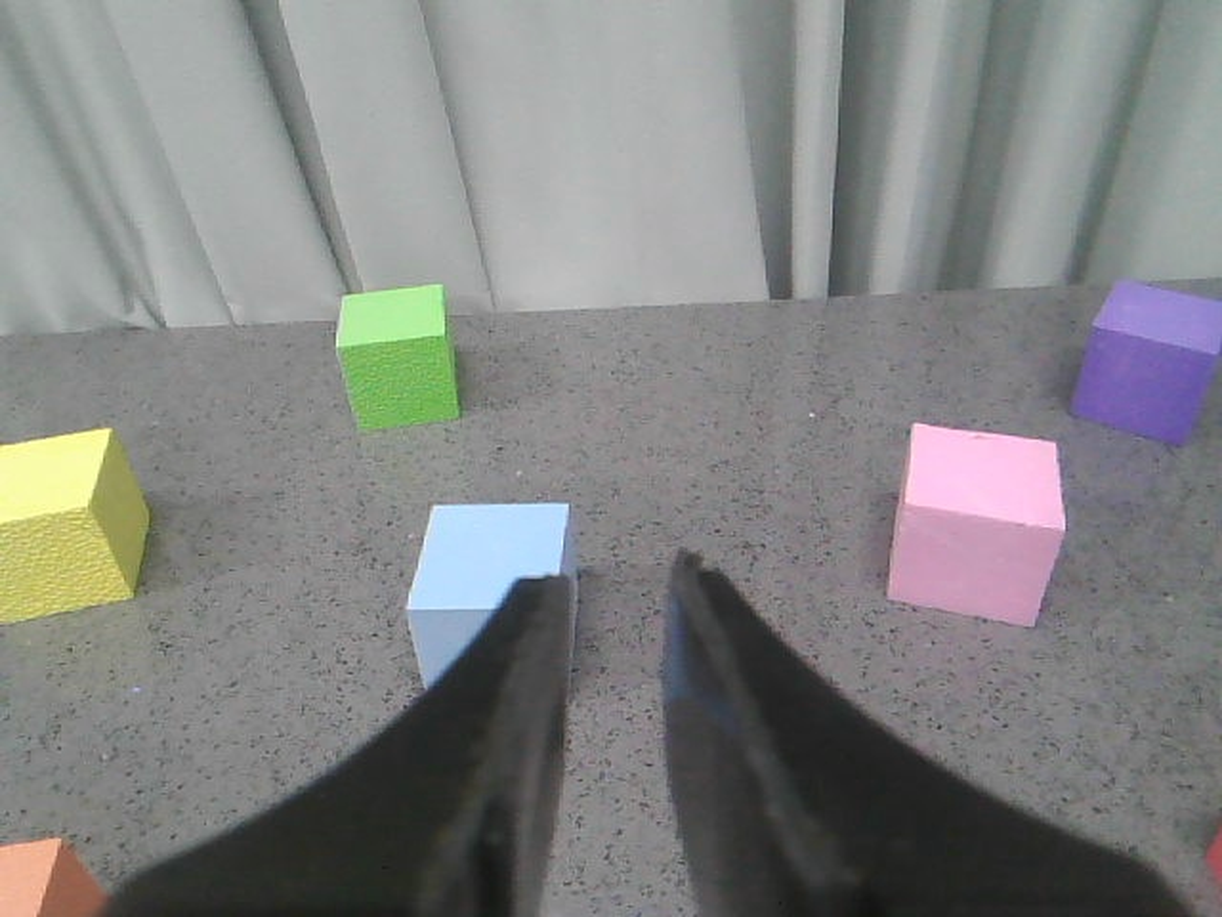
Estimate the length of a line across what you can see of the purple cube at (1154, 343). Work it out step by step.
Actual span ≈ 8.0 cm
Edges: (1131, 430), (1169, 290)
Apparent span = sqrt((1169 - 1131)^2 + (430 - 290)^2) = 145 px
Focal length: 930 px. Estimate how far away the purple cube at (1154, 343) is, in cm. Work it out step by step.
Distance = focal length * actual span / apparent span = 930 * 8.0 / 145 = 51.3 cm
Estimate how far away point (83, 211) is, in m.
0.632
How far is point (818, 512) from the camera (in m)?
0.482
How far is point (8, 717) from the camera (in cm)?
40.3
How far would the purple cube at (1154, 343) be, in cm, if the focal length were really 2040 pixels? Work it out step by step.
Distance = focal length * actual span / apparent span = 2040 * 8.0 / 145 = 112.6 cm
